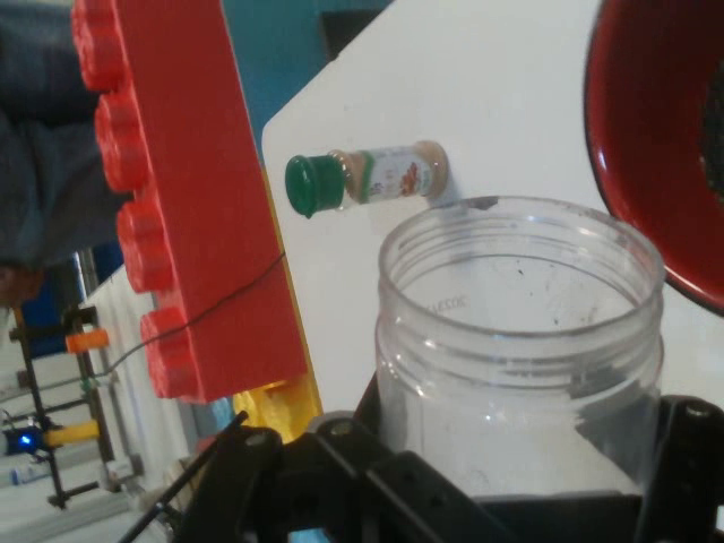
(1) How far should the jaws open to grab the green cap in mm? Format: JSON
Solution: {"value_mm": 36}
